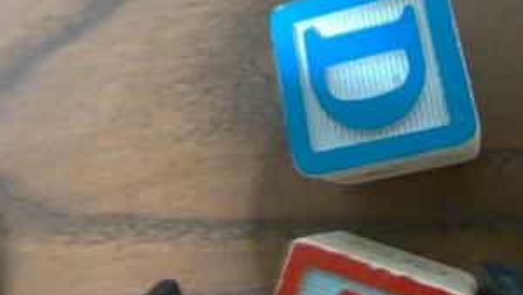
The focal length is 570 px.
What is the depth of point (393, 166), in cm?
9.4
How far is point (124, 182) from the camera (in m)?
0.136
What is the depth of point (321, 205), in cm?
12.2
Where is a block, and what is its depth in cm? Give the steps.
Position in the image: (368, 56)
Edges: (283, 99), (462, 60)
Apparent size = sqrt((462 - 283)**2 + (99 - 60)**2) = 183 px
True size ~ 3.0 cm
Distance from the camera = focal length * true size / apparent size = 570 * 3.0 / 183 = 9.3 cm
